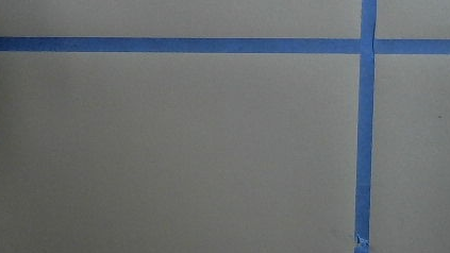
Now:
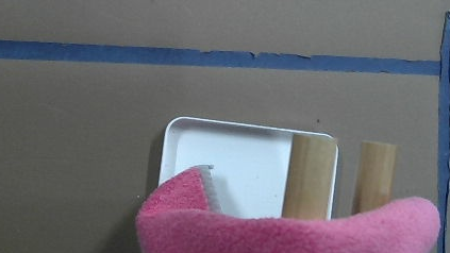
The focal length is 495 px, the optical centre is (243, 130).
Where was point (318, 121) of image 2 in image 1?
out of view
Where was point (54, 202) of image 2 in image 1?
out of view
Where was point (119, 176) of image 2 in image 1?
out of view
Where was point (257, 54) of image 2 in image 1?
out of view
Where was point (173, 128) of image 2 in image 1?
out of view
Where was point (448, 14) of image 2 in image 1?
out of view
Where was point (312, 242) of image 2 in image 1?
out of view
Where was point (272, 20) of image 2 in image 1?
out of view
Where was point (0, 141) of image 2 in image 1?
out of view
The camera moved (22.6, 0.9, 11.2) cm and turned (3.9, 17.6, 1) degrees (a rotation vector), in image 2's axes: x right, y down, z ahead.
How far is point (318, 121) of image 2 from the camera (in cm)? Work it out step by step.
In image 1: out of view, so can't triangulate
Depth by eye: about 31.0 cm
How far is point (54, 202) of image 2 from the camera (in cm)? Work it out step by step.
In image 1: out of view, so can't triangulate
Depth by eye: about 27.1 cm
